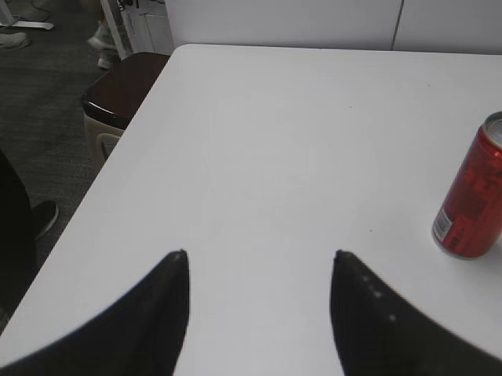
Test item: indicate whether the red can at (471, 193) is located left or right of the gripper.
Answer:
right
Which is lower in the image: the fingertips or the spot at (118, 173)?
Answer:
the fingertips
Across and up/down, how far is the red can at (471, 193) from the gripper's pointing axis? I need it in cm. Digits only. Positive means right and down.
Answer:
[17.4, 5.1]
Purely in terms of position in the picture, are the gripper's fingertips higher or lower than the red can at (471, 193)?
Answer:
lower
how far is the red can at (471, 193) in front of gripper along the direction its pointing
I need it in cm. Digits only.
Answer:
19.1
